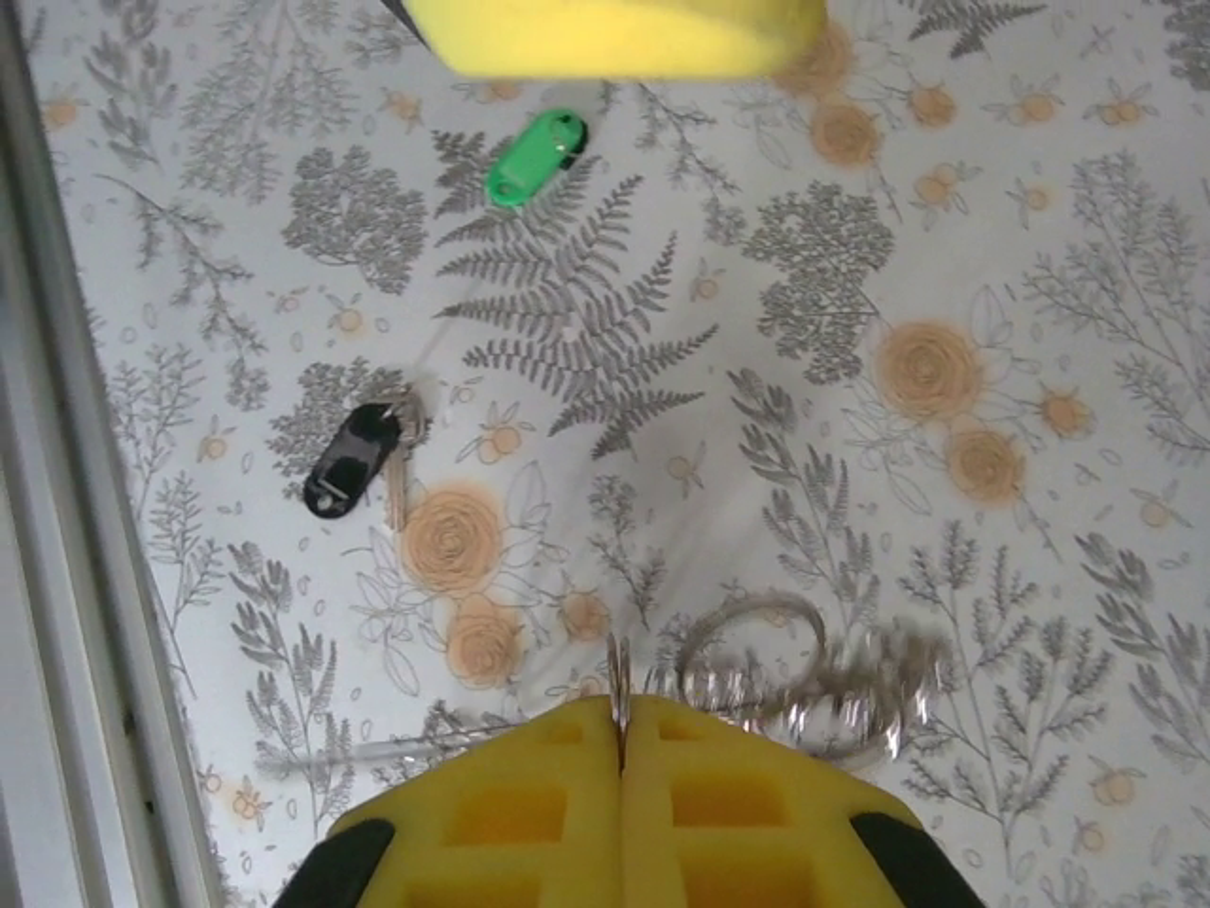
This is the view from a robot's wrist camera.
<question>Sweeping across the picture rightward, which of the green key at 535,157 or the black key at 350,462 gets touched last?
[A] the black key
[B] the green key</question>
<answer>B</answer>
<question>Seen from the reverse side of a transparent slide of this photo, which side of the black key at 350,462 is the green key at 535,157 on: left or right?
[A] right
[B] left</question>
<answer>B</answer>
